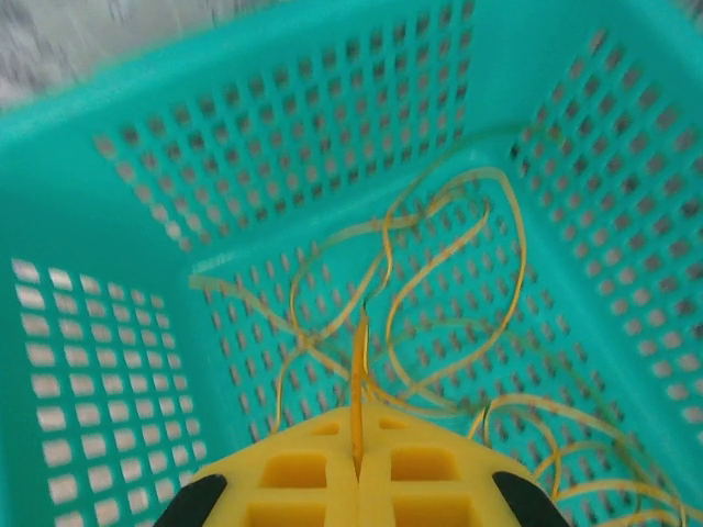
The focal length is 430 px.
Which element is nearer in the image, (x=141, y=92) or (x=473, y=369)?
(x=141, y=92)

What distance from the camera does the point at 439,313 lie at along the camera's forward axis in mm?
221

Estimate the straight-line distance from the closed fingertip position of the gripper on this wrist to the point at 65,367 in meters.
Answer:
0.111

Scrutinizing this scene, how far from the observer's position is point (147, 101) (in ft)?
0.516

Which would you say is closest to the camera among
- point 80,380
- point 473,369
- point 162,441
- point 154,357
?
point 80,380

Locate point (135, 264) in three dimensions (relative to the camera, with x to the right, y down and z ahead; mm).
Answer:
(-103, 0, 203)

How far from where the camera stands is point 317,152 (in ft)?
0.681

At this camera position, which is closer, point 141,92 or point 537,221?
point 141,92

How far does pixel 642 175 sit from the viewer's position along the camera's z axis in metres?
0.170

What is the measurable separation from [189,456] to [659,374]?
212mm

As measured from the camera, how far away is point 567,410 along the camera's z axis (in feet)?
0.662

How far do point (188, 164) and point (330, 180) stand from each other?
7.3 cm

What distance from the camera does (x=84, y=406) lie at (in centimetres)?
14.4

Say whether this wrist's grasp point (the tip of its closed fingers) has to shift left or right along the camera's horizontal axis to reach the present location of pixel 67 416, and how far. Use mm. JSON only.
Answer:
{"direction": "left", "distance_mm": 93}

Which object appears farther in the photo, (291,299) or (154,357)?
(291,299)

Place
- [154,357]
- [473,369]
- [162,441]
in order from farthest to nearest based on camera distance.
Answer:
[473,369]
[154,357]
[162,441]

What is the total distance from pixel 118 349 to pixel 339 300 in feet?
0.343

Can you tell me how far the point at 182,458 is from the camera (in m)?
0.177

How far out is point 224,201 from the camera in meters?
0.208

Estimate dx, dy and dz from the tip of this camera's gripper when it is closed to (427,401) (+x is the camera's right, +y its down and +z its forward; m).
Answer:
(0.035, 0.031, 0.113)

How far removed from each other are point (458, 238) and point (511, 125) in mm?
65

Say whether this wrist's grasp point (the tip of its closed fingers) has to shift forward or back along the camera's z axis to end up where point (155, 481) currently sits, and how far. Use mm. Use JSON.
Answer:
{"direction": "forward", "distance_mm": 64}

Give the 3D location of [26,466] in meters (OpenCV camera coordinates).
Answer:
(-0.090, 0.056, 0.117)

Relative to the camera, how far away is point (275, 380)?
0.703 ft

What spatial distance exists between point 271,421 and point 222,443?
25mm

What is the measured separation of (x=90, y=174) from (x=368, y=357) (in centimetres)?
14.5

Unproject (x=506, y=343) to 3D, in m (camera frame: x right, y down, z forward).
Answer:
(0.077, 0.040, 0.215)
